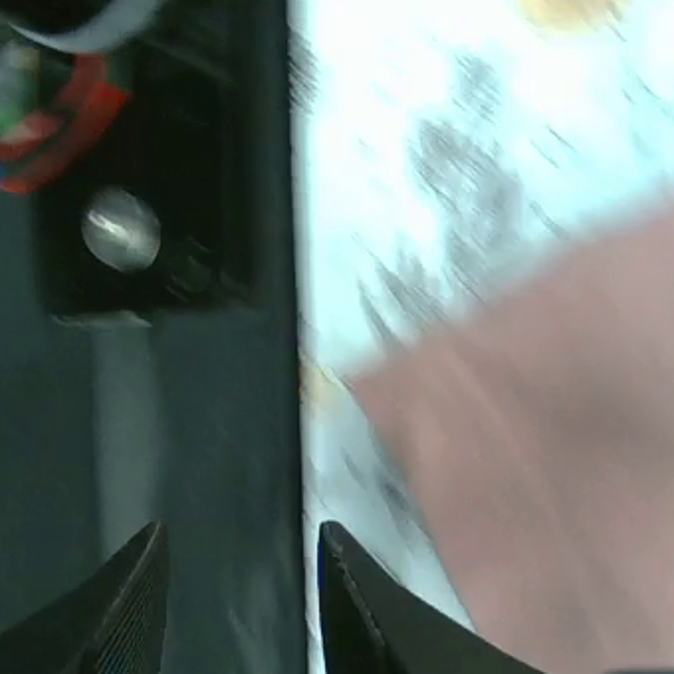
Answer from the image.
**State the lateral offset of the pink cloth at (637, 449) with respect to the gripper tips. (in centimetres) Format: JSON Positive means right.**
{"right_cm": 8.0}

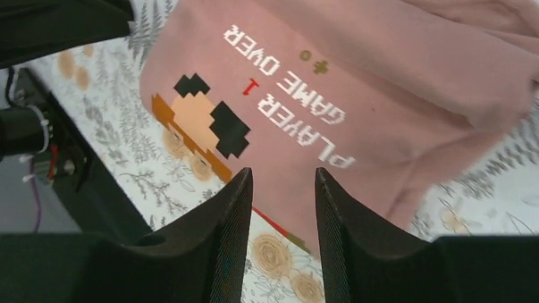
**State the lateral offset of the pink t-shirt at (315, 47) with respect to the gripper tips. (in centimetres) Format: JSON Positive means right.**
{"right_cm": 2.0}

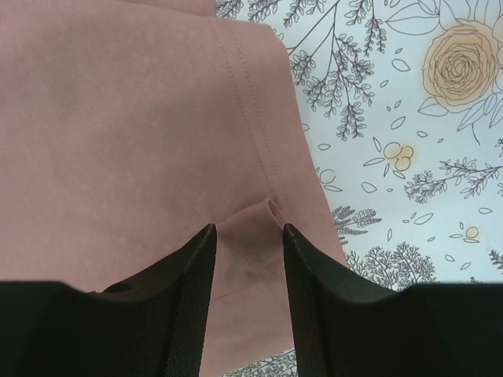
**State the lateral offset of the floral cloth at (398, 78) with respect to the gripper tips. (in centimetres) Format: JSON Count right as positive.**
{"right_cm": 7.4}

